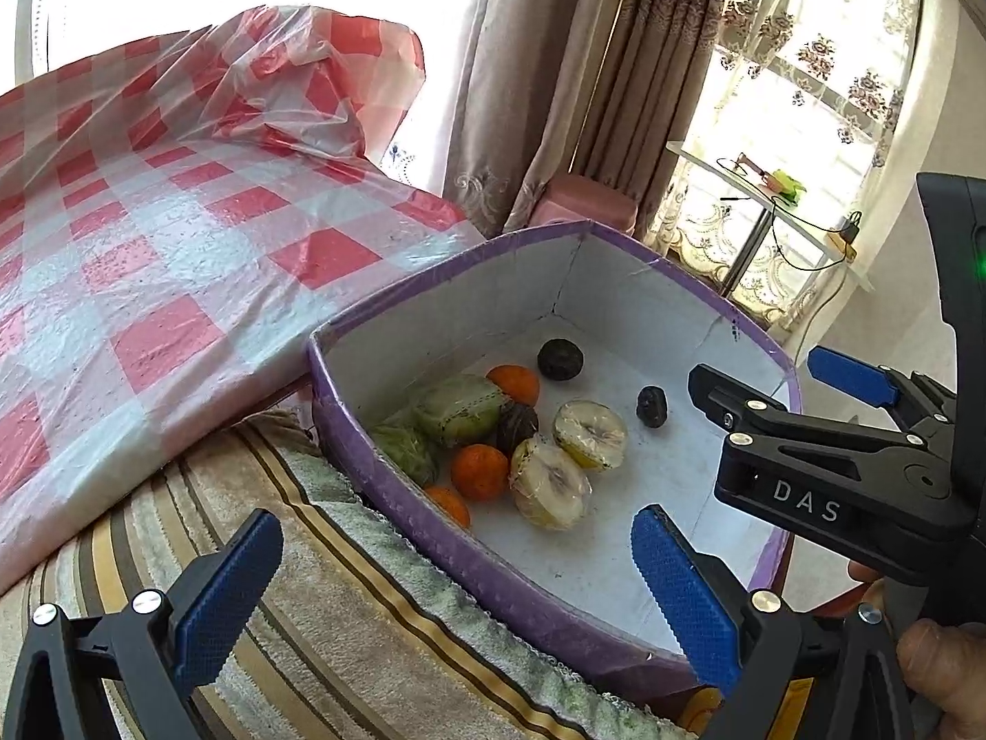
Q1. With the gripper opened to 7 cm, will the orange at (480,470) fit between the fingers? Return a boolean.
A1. True

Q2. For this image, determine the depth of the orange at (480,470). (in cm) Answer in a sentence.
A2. It's 26.7 cm away.

